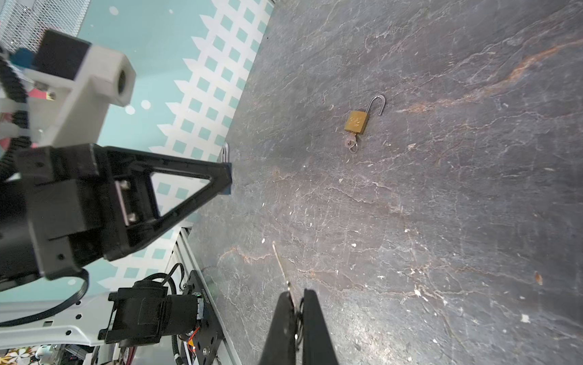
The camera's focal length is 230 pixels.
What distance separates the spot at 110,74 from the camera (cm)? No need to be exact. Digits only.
17
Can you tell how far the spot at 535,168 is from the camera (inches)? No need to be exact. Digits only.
6
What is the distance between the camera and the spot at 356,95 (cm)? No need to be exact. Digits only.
30
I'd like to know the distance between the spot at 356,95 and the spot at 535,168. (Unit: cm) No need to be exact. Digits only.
20
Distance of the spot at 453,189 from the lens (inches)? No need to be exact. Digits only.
7
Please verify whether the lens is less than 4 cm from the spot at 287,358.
Nope
